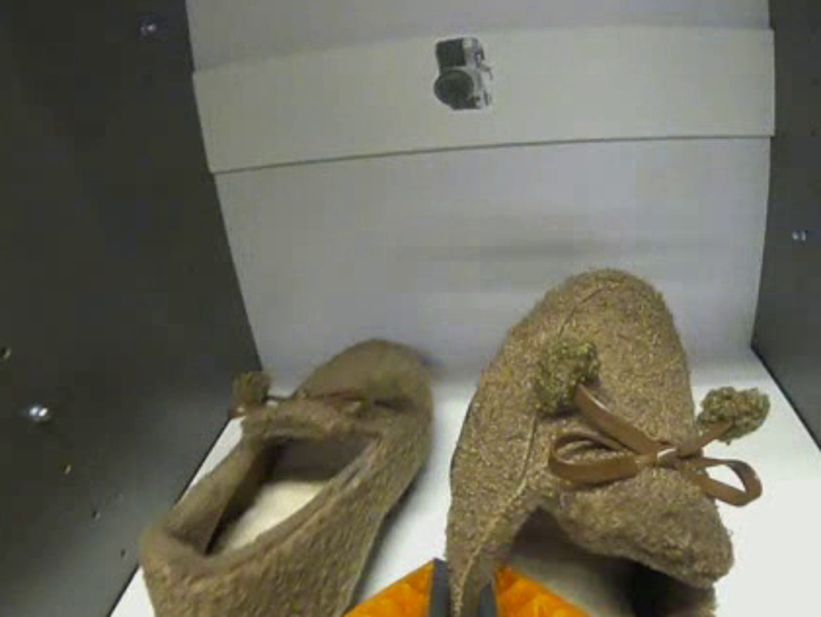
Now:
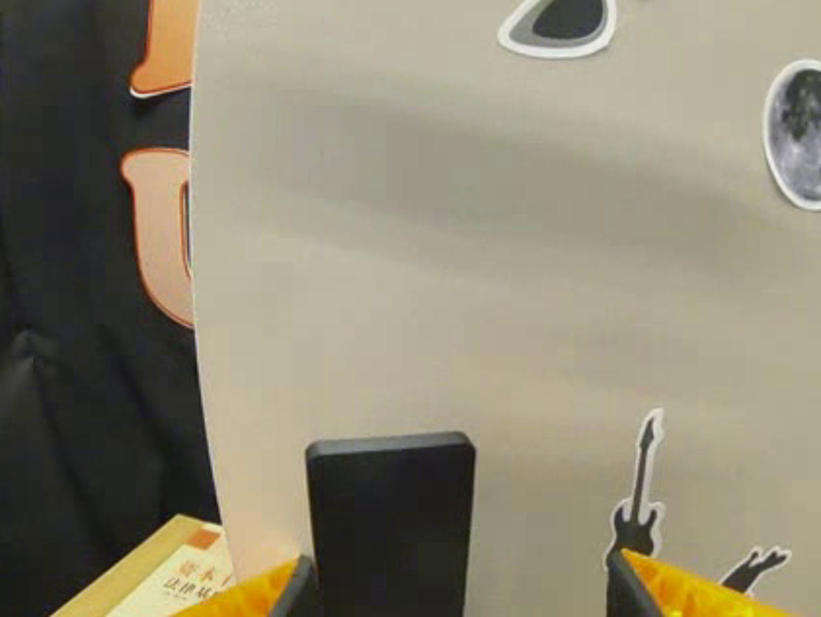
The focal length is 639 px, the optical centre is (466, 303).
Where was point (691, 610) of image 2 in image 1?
moved
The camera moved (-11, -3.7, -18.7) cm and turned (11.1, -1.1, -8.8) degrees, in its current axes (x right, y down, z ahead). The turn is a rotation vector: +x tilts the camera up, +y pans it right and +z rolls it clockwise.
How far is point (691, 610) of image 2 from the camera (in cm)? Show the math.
Same point in image 1: it moved, so can't triangulate
Estimated depth ~ 11.8 cm
